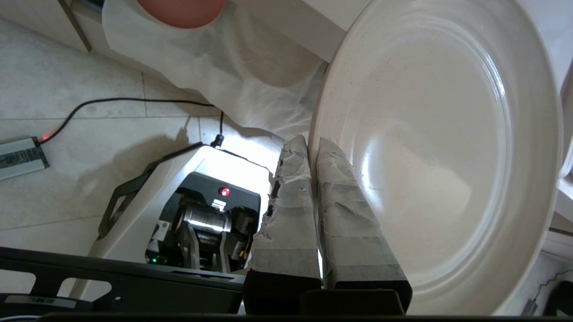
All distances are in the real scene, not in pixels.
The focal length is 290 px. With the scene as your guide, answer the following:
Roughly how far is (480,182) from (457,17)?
10.5 centimetres

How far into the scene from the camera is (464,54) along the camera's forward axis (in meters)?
0.17

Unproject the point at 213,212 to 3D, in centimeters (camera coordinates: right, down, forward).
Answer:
(-24.2, 15.8, 96.3)

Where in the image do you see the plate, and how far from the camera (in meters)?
[438, 148], 0.178 meters

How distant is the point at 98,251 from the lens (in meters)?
0.80

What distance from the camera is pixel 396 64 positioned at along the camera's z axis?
0.16 metres

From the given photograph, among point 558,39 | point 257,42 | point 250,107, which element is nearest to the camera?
point 558,39

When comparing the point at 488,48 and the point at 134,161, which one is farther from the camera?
the point at 134,161

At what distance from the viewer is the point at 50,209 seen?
0.93 metres

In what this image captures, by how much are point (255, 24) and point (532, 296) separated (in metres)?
3.73

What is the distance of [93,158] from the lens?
38.02 inches

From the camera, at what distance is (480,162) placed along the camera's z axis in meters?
0.19

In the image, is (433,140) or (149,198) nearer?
(433,140)

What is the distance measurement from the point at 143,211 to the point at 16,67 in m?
0.57

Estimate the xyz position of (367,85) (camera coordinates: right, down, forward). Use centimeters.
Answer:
(4.2, -4.2, 15.2)

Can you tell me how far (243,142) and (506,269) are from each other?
41.65 inches

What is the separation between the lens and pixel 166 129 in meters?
1.06

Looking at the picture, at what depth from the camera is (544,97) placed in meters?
0.18
